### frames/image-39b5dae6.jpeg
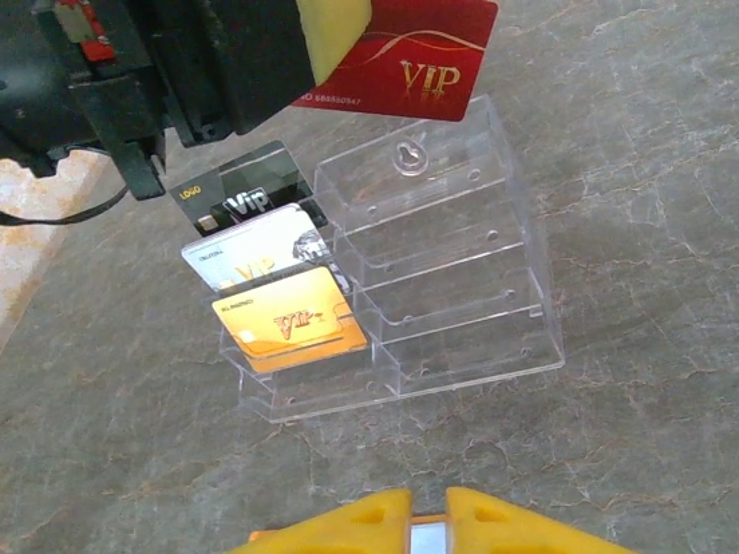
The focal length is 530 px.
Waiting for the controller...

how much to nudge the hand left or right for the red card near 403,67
0.011 metres left.
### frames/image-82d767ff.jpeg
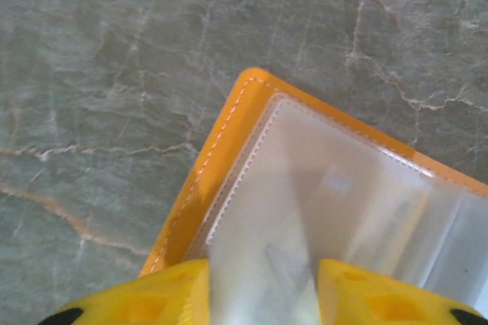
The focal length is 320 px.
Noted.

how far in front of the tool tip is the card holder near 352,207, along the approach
0.012 metres.
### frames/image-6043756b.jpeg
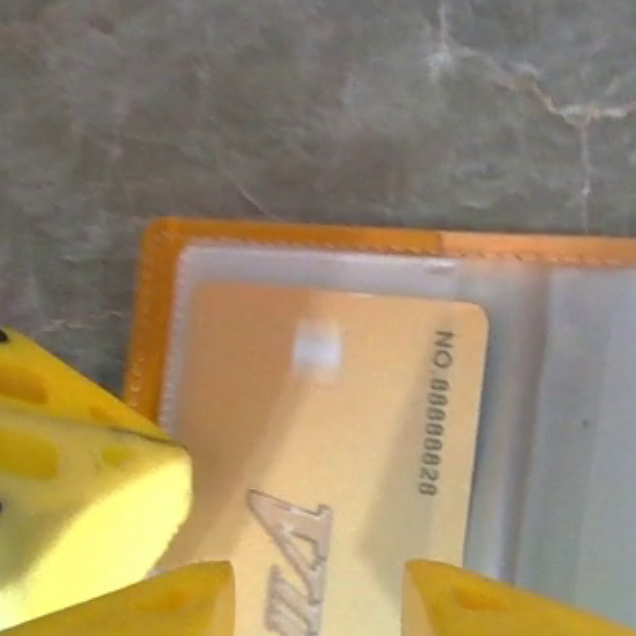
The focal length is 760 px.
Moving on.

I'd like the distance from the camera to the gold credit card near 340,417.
0.121 metres.
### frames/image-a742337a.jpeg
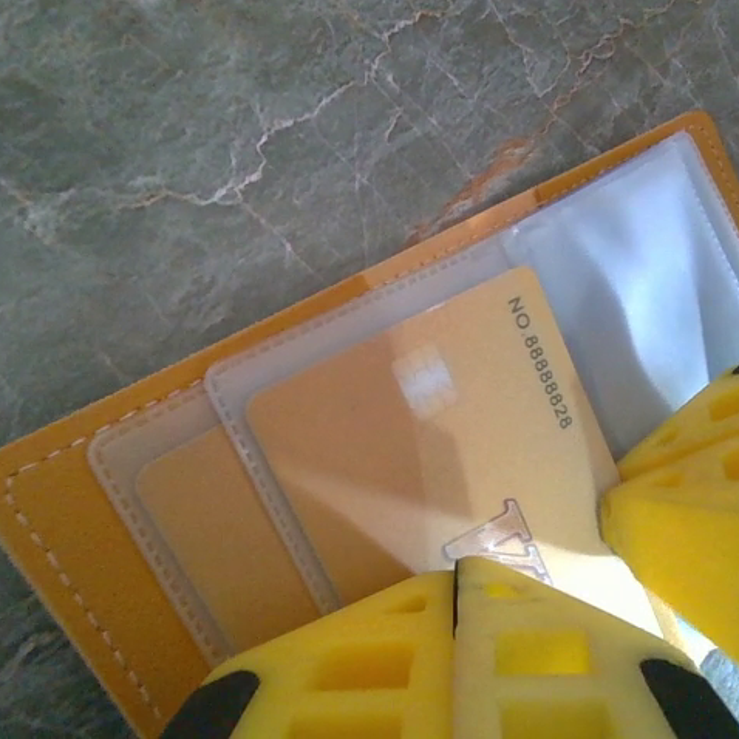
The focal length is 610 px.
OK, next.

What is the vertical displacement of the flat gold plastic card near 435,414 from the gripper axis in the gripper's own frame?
0.022 metres up.
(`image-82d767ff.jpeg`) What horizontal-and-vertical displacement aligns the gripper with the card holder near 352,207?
0.026 metres right / 0.016 metres up.
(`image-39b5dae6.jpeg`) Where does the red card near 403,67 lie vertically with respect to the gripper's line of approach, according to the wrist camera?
0.071 metres up.
